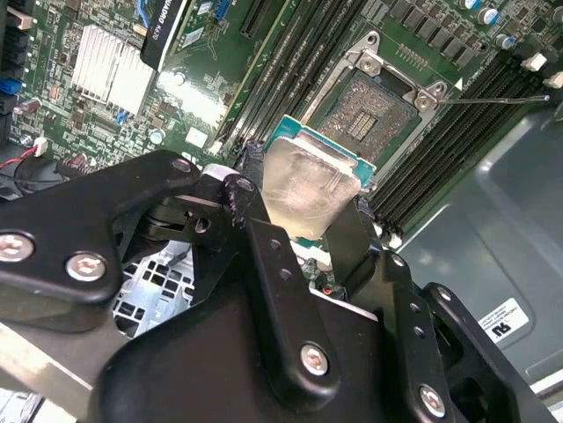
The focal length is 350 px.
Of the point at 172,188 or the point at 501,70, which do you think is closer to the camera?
the point at 172,188

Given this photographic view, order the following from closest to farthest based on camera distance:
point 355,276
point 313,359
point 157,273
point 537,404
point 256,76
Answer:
point 313,359 < point 537,404 < point 355,276 < point 256,76 < point 157,273

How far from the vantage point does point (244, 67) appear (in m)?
0.223

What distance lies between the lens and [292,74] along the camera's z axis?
22.3 centimetres

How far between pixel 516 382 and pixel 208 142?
0.220 m

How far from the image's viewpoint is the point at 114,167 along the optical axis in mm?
88

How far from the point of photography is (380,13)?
0.667ft

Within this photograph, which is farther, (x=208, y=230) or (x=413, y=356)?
(x=208, y=230)

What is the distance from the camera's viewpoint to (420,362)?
0.245ft

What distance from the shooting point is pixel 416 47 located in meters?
0.213

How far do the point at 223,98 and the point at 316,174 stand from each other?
122 millimetres

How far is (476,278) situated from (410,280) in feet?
0.436

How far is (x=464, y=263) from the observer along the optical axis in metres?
0.228

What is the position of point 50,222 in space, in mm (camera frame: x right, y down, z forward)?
(-43, 2, 64)

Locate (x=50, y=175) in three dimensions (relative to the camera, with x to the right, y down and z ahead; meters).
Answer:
(-0.181, -0.027, 0.273)

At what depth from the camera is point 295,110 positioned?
0.774 feet

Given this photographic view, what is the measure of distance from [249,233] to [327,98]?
0.553 feet
